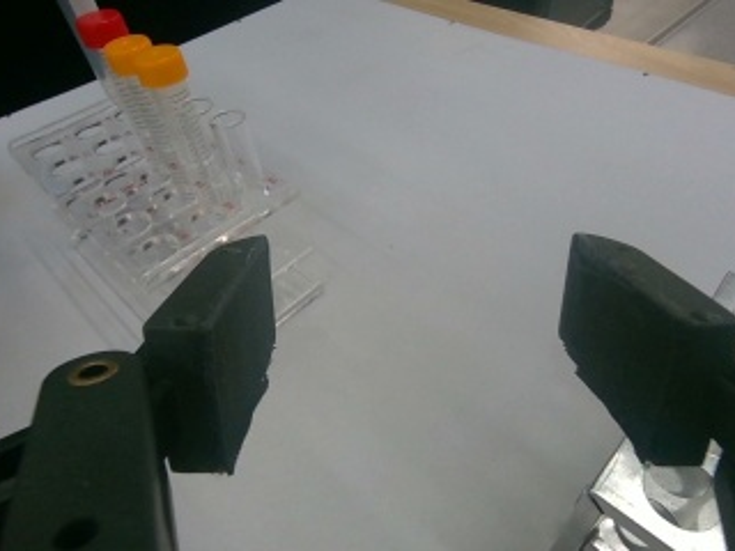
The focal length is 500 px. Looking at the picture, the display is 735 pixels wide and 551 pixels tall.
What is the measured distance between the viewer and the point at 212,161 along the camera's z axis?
224 mm

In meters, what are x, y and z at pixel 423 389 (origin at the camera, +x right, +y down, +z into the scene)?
(0.026, 0.053, 0.233)

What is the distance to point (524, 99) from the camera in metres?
0.397

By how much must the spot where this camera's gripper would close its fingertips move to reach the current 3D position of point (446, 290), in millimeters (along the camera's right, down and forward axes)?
(31, 2, 160)

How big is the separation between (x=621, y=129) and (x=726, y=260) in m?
0.134

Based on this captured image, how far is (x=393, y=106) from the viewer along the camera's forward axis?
40.6 centimetres

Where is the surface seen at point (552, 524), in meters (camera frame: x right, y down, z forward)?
(0.070, 0.095, 0.187)

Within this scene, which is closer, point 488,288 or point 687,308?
point 687,308

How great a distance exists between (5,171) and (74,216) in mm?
213

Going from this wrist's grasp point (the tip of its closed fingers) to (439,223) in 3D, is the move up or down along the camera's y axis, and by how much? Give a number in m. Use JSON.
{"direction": "up", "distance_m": 0.039}

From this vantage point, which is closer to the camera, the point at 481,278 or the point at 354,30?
the point at 481,278

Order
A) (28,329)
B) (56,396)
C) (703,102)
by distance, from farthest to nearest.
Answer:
(703,102) → (28,329) → (56,396)

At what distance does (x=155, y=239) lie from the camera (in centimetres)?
21.7

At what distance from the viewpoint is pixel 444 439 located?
21.5 centimetres

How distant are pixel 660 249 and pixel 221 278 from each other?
27.3cm

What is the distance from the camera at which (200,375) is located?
7.0 cm

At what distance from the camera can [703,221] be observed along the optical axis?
11.40 inches

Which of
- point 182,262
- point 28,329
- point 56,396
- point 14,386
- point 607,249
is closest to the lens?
point 56,396

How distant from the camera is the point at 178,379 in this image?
70 millimetres

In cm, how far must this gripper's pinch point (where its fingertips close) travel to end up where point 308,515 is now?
13.0

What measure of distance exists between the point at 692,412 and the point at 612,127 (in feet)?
1.133

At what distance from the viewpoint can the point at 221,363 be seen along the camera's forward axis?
7.2cm

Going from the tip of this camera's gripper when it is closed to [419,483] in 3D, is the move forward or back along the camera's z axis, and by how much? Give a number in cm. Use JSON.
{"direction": "forward", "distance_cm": 9.1}

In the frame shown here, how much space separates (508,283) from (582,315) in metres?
0.183

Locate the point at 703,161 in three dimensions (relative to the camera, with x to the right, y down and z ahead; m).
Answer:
(0.226, -0.076, 0.326)

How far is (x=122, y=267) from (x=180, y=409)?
157mm

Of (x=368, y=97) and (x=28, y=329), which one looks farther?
(x=368, y=97)
